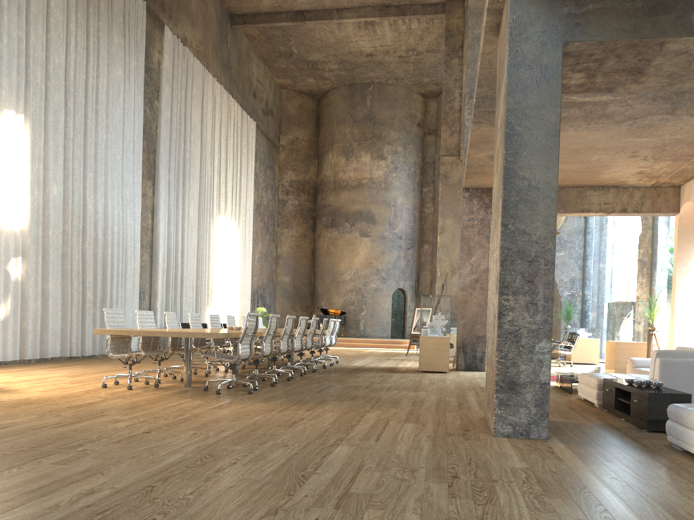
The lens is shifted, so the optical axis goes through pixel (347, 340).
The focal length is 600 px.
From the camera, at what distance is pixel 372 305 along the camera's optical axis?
2645cm

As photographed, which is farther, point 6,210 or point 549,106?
point 6,210

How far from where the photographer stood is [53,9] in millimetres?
11304

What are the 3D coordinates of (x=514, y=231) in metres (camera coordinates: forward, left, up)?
(4.95, -1.39, 0.91)

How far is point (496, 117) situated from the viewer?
588cm

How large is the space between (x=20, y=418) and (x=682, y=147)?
9.85m

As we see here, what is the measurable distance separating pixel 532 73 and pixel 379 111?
22.7 meters

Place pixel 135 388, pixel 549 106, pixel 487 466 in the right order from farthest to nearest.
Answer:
pixel 135 388 → pixel 549 106 → pixel 487 466

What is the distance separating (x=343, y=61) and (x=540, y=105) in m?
21.5

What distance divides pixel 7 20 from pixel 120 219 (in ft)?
14.8

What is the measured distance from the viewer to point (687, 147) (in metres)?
9.38

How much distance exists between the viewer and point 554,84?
16.0ft

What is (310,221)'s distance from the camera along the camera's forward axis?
28260mm

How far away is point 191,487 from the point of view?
3209mm

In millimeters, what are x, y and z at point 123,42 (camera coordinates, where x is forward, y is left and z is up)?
(13728, 5147, 6863)

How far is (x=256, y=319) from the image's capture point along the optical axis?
774 centimetres

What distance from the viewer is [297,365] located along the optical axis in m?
10.4

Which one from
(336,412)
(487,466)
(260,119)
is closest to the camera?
(487,466)

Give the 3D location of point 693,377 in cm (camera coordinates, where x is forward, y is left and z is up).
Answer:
(690, -402, -43)

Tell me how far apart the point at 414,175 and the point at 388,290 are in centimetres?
546

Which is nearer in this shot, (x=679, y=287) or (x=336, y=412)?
(x=336, y=412)

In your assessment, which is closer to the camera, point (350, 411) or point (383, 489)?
point (383, 489)

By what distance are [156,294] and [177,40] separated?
7.07m
